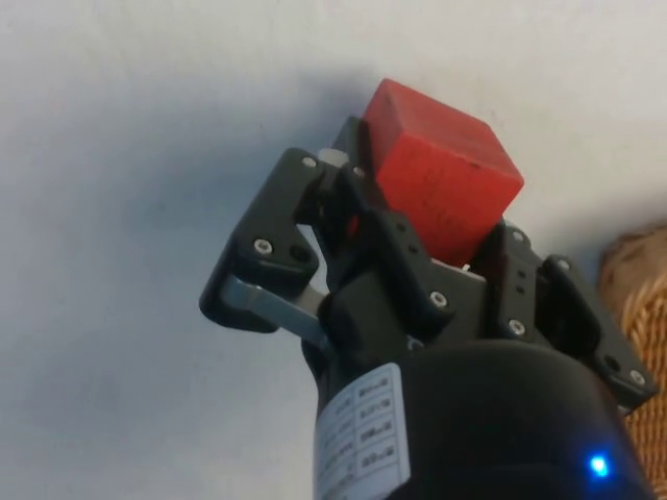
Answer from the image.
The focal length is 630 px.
Does the point at <191, 111> or the point at <152, 369> sit farther from the camera?
The point at <152, 369>

What's the length of the vector from the point at <191, 111> to the point at <230, 98>? Don't use digits.
Two centimetres

Which is the far one, the point at <230, 98> or the point at <176, 421>?
The point at <176, 421>

Please tell me the depth of the point at <1, 163> as seen from the camera. Don't use digits.
Twenty-eight centimetres

The point at <379, 61> closer than 50 centimetres to the lens? Return a boolean.
True

Range to the point at <615, 294>? Don't use digits.
Thirty-two centimetres

What's the straight distance from the point at <1, 163> over to the point at <152, 369>? Don't use digits.
Fourteen centimetres

